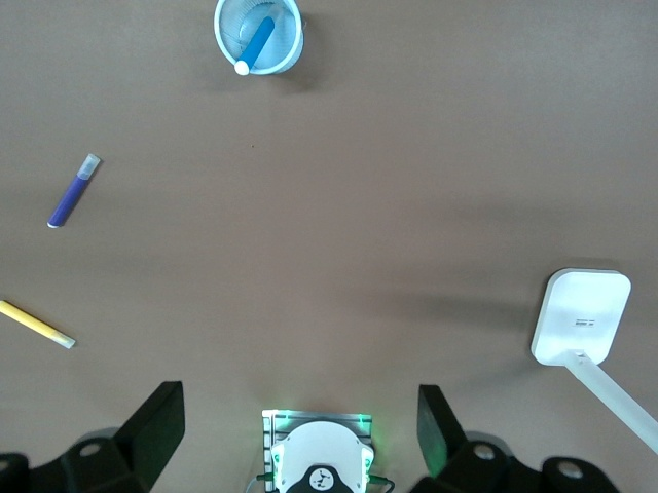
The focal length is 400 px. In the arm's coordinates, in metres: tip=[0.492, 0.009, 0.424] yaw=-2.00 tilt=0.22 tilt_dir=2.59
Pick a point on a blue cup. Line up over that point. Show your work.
Blue cup: pixel (293, 51)
Where the gripper would land: (329, 191)
Gap right in the picture: about -0.033 m
Gap up in the picture: about 0.168 m
Picture right, in the arm's axes = (cos(yaw), sin(yaw)) = (cos(-2.00), sin(-2.00)) = (-0.416, -0.909)
Picture up, in the arm's axes = (-sin(yaw), cos(yaw)) = (0.909, -0.416)
Move = gap right * picture right + gap up * picture up = -0.033 * (-0.416, -0.909) + 0.168 * (0.909, -0.416) = (0.166, -0.040) m
Target = tip + move = (0.492, 0.009) + (0.166, -0.040) = (0.658, -0.031) m
Distance to move = sqrt(0.166^2 + (-0.040)^2) = 0.171 m
Lined up before the move (within 0.02 m)? 0.171 >= 0.02, so no
